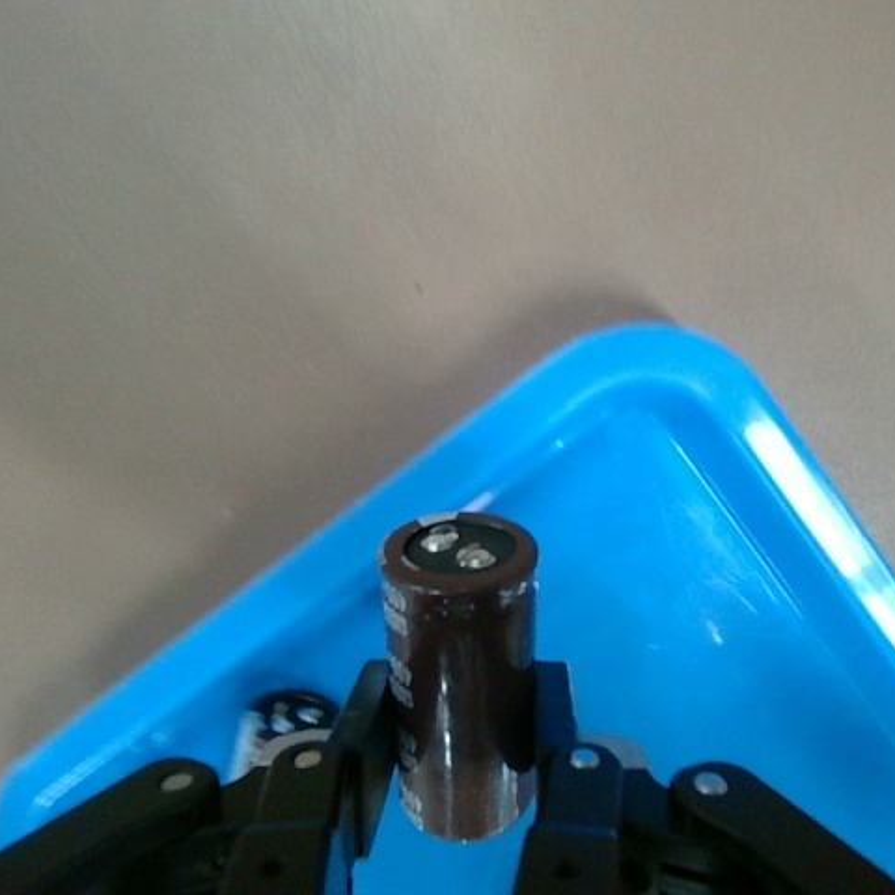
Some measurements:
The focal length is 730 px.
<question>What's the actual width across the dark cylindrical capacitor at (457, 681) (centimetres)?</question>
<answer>2.8cm wide.</answer>
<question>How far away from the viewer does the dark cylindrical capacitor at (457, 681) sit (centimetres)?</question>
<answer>Around 13.2cm.</answer>
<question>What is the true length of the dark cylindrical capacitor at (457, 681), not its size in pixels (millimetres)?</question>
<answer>Probably 66mm.</answer>
